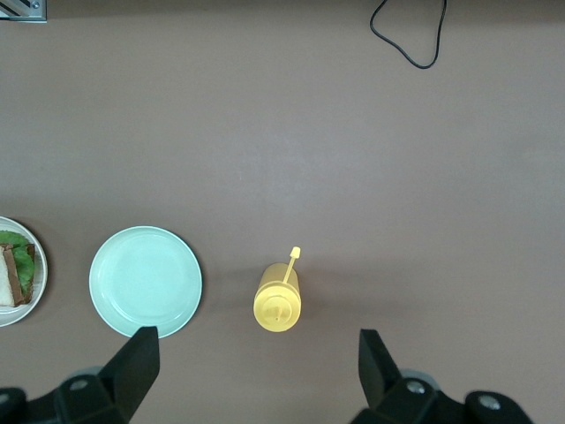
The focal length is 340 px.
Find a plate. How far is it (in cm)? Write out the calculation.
Position in the image: (146, 277)
Edges: (89, 281), (201, 281)
Size in pixels = 201 - 89 = 112 px
Physical size ≈ 19.6 cm
Depth = focal length * physical size / size in pixels = 340 * 19.6 / 112 = 59.5 cm
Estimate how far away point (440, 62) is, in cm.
58.9
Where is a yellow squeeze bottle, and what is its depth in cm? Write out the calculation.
Position in the image: (277, 304)
Edges: (258, 289), (298, 289)
Size in pixels = 298 - 258 = 40 px
Physical size ≈ 5.4 cm
Depth = focal length * physical size / size in pixels = 340 * 5.4 / 40 = 45.9 cm
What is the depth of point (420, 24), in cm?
58.9
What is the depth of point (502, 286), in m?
0.597
